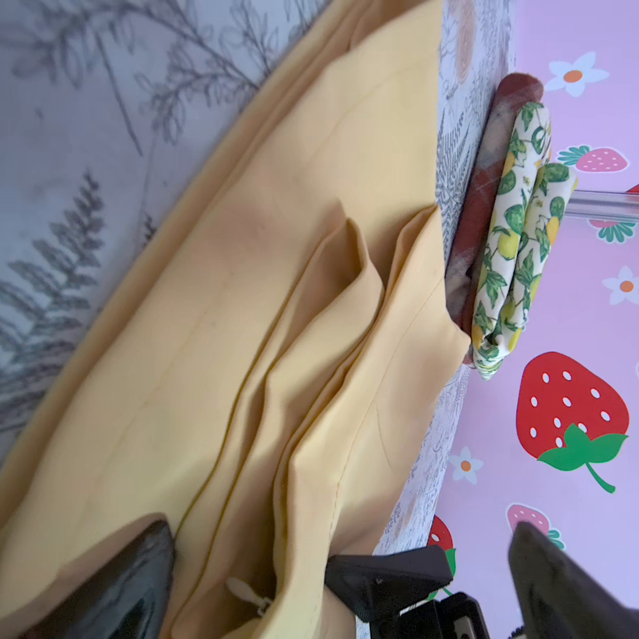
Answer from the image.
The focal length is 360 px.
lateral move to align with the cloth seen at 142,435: Left: 45 millimetres.
